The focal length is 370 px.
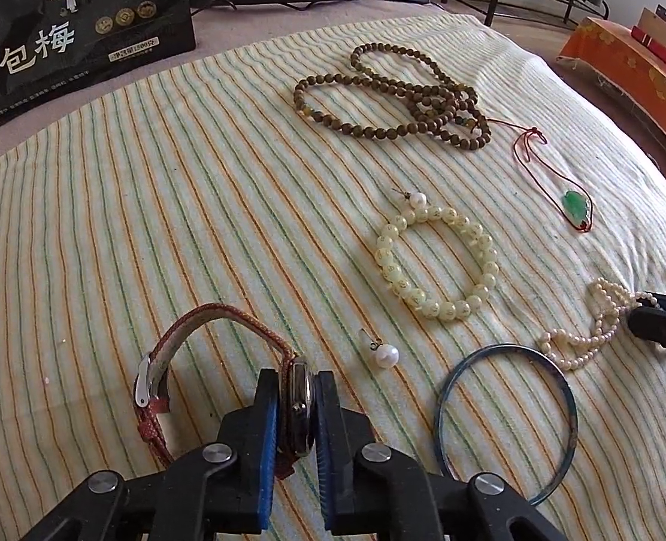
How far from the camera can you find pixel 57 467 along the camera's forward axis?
9.5 centimetres

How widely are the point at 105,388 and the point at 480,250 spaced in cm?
17.3

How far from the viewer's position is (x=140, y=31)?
0.236m

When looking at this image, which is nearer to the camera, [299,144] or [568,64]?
[299,144]

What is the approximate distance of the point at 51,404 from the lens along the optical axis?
107 millimetres

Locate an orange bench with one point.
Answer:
(645, 84)

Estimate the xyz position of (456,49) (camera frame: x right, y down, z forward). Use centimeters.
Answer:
(12.3, -21.2, 29.7)

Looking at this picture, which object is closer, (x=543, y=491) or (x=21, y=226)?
(x=543, y=491)

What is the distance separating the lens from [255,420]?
8.8cm

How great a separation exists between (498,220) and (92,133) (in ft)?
0.833

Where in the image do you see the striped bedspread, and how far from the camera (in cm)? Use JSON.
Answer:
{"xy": [172, 222], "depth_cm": 16.0}

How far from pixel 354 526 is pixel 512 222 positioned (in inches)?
6.65

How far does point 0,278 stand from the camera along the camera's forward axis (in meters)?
0.134

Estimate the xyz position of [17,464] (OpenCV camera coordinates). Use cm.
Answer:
(-12.3, 7.6, 9.1)

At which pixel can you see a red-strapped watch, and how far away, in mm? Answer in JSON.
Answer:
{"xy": [196, 364], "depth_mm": 126}

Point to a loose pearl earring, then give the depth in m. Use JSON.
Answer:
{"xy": [383, 355], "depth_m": 0.132}

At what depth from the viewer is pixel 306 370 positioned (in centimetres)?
10.9

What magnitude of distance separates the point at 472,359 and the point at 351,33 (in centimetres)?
30.3

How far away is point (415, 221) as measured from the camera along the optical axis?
17.3 cm

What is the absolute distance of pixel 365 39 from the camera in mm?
289

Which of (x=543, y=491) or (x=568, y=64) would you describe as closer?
(x=543, y=491)

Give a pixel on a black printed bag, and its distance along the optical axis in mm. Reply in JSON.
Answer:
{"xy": [71, 24], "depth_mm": 202}
